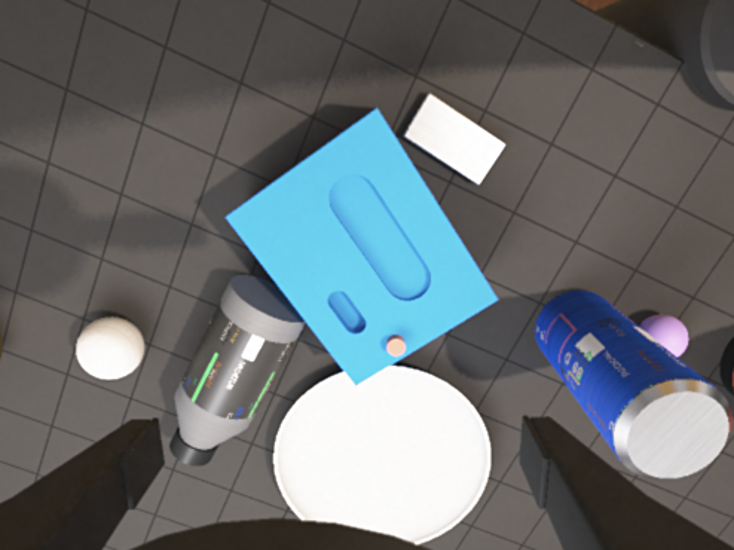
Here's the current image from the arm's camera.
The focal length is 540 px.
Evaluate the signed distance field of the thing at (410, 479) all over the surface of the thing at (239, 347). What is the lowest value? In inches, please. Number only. 0.8
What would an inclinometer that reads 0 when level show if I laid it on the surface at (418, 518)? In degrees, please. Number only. 23
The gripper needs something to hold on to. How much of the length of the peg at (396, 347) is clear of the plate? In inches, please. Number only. 0.3
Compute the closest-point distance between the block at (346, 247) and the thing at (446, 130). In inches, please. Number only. 0.2
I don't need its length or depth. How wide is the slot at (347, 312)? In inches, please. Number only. 0.5
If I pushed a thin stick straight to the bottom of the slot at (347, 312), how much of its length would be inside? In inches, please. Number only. 0.3
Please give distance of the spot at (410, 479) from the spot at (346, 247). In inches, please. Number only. 7.9
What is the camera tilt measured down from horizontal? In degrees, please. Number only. 73
